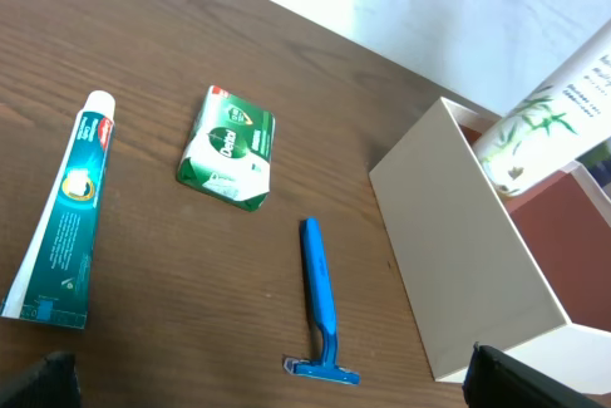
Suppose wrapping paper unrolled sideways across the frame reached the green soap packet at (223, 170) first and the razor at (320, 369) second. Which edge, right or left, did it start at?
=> left
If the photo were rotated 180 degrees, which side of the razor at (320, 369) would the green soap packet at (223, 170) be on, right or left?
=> right
